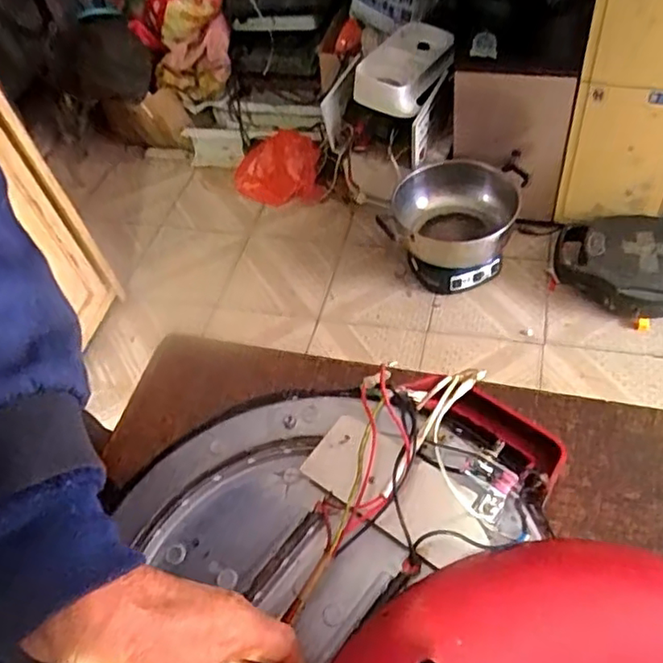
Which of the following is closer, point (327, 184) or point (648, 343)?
point (648, 343)

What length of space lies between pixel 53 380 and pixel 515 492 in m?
0.268

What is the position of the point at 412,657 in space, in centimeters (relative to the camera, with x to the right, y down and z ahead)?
(4.1, 16.5, 30.0)

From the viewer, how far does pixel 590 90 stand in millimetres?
1480

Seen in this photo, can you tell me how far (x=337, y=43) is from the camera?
7.169 ft

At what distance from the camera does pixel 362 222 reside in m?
1.845

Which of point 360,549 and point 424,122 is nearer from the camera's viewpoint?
point 360,549

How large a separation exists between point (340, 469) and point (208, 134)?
2097 mm

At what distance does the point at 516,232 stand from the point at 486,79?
468mm

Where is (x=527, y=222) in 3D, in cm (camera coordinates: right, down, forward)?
(59.0, -32.6, 183.1)

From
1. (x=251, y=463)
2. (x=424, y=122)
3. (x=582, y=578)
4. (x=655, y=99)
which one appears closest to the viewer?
(x=582, y=578)

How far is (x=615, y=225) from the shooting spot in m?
1.698

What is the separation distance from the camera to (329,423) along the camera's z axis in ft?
1.456

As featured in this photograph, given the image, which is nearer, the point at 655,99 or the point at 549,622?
the point at 549,622

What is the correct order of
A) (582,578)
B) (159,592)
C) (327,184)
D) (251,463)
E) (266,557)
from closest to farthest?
1. (159,592)
2. (582,578)
3. (266,557)
4. (251,463)
5. (327,184)

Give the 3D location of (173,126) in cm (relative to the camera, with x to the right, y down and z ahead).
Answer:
(-55.2, -72.2, 230.9)

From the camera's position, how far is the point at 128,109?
7.294ft

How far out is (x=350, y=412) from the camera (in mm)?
446

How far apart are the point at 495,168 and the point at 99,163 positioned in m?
1.592

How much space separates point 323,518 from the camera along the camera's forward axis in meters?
0.403

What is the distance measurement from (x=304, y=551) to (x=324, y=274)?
1.461 metres

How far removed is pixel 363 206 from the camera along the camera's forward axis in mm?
2001

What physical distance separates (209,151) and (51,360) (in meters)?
2.142
